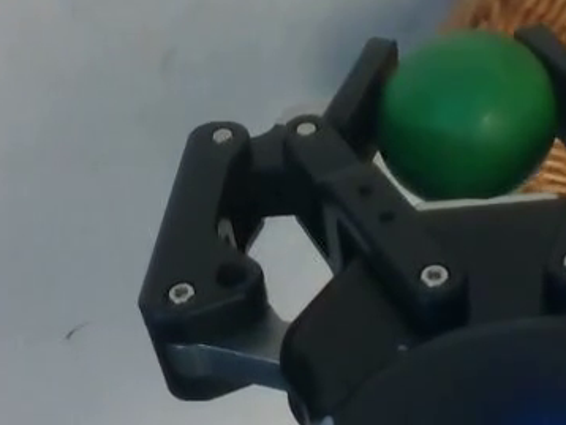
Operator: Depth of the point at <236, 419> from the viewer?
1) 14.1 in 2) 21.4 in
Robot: 2)
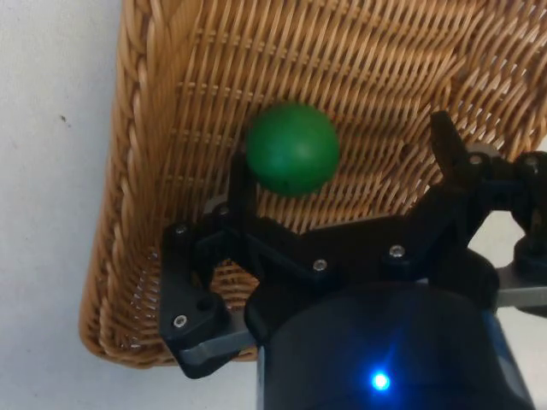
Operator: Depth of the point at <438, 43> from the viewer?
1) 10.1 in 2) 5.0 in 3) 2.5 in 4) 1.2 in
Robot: 1)
